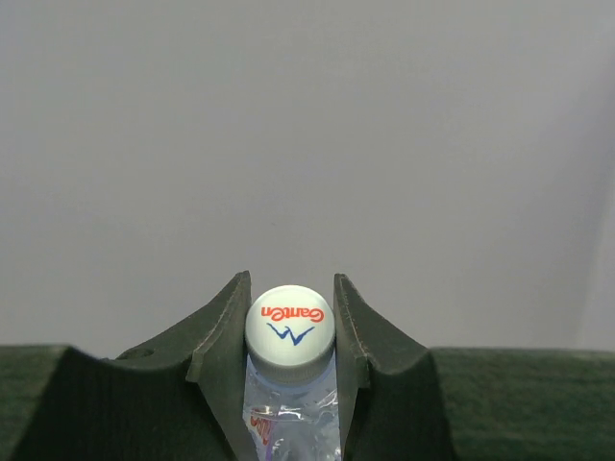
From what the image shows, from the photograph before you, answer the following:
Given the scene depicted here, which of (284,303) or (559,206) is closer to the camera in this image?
(284,303)

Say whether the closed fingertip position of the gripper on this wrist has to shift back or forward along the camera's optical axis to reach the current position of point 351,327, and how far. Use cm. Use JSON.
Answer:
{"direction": "back", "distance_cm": 5.7}

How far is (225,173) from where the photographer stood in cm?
51.3

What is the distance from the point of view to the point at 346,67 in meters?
0.506

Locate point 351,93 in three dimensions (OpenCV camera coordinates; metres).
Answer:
(0.056, -0.195, 0.518)

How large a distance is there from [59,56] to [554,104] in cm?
68.9

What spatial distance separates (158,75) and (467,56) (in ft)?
1.378

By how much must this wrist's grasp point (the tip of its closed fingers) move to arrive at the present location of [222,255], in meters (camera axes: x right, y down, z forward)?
(-0.120, 0.011, 0.392)

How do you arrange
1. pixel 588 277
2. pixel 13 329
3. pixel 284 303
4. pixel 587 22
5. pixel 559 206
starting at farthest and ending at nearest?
pixel 588 277 > pixel 559 206 > pixel 587 22 > pixel 13 329 > pixel 284 303

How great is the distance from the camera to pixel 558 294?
716 mm

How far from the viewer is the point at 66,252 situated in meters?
0.489

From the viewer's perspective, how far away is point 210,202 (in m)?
0.518

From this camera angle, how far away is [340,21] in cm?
49.1

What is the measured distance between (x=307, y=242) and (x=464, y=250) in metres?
0.273

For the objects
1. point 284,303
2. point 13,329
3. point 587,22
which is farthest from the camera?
point 587,22

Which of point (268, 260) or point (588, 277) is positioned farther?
point (588, 277)

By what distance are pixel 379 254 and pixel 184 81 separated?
14.68 inches

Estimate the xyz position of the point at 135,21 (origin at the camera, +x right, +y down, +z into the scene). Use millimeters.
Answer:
(-207, -253, 441)

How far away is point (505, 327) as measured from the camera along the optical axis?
0.712m

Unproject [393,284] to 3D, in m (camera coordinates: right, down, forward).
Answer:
(0.137, 0.082, 0.623)

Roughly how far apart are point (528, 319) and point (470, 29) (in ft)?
1.738

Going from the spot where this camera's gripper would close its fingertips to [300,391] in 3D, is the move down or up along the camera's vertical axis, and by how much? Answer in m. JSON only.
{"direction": "down", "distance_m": 0.035}

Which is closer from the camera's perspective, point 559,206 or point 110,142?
point 110,142

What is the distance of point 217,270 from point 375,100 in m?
0.329

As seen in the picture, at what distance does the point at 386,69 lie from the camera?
515 mm

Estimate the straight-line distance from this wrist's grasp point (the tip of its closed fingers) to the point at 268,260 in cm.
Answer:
41.5

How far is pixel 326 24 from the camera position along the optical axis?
1.604 feet
